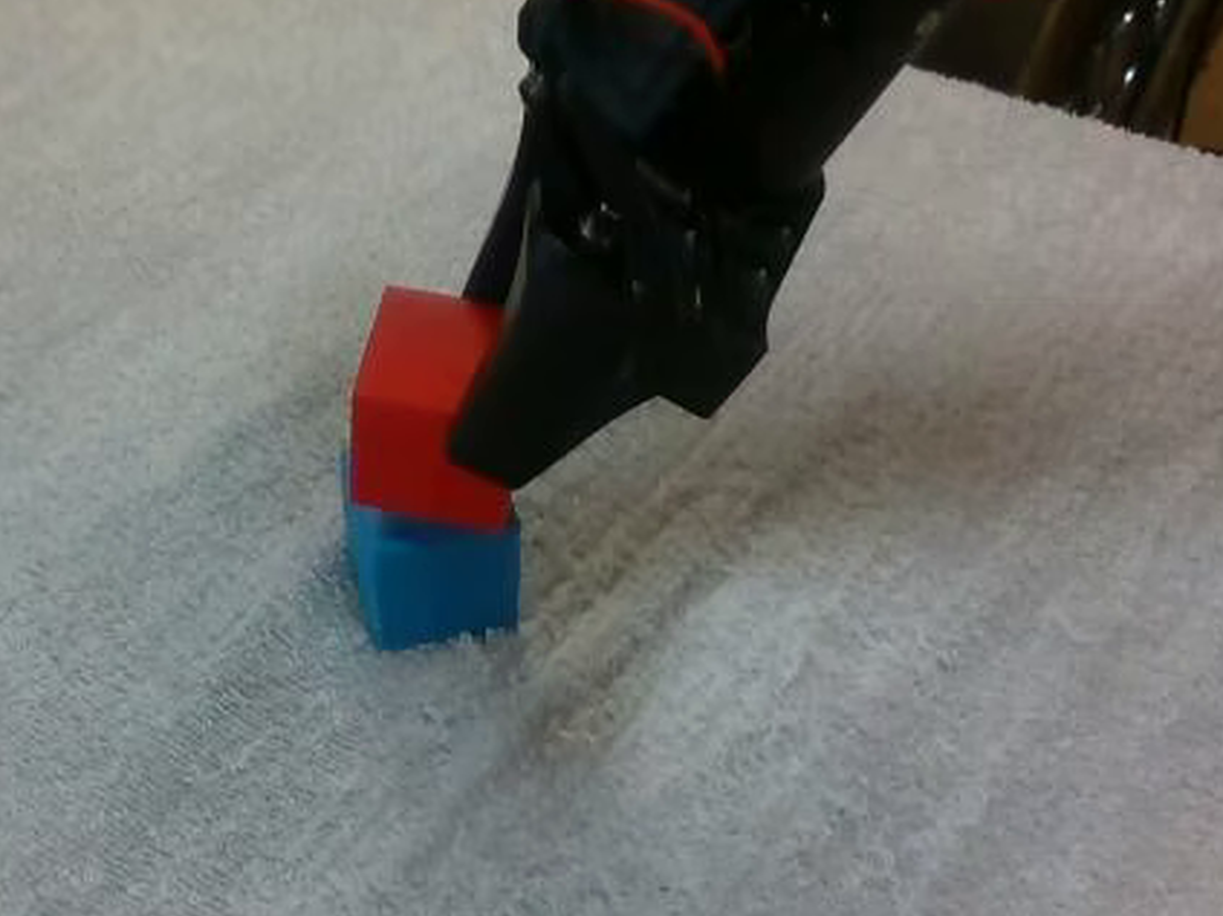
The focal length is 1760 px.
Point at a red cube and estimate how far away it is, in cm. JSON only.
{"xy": [432, 339], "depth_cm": 41.0}
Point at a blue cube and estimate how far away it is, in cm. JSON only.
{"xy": [432, 579], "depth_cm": 44.0}
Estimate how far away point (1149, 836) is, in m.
0.41
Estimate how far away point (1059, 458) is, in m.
0.51
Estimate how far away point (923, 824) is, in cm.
41.7
